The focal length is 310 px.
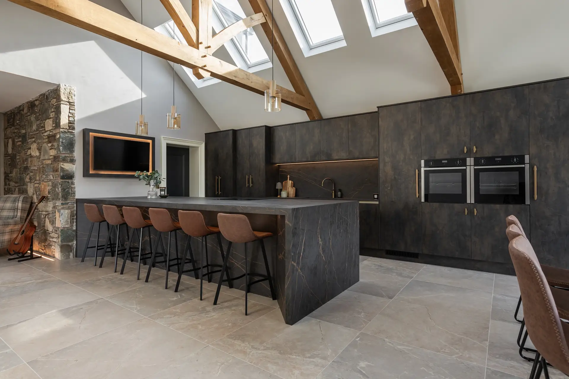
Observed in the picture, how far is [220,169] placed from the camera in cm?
703

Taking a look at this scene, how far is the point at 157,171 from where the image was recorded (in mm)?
5246

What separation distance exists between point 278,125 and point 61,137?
146 inches

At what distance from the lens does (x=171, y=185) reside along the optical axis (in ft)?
23.6

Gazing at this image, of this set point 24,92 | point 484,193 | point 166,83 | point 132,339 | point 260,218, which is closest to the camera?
point 132,339

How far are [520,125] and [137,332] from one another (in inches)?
185

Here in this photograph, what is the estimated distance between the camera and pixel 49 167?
5.02 metres

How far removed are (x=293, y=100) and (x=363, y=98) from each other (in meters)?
1.23

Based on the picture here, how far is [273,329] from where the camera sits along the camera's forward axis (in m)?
2.46

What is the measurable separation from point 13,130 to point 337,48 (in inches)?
244

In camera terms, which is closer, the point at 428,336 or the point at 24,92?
the point at 428,336

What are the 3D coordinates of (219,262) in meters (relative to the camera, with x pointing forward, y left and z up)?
(3.63, 0.76, -0.85)

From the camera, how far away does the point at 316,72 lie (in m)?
5.39

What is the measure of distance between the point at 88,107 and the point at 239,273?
400 cm

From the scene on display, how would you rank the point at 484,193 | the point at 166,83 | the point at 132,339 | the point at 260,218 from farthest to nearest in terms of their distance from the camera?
the point at 166,83 > the point at 484,193 > the point at 260,218 > the point at 132,339

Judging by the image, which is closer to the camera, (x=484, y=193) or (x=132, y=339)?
(x=132, y=339)

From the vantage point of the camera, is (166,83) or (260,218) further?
(166,83)

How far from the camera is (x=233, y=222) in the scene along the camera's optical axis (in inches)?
107

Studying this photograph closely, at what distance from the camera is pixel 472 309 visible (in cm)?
286

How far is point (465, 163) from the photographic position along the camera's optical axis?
423cm

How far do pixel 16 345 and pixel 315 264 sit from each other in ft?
7.67

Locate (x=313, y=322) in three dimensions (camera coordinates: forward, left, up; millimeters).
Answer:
(2607, -242, -1112)

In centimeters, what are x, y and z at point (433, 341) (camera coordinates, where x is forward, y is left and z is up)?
(226, -108, -111)
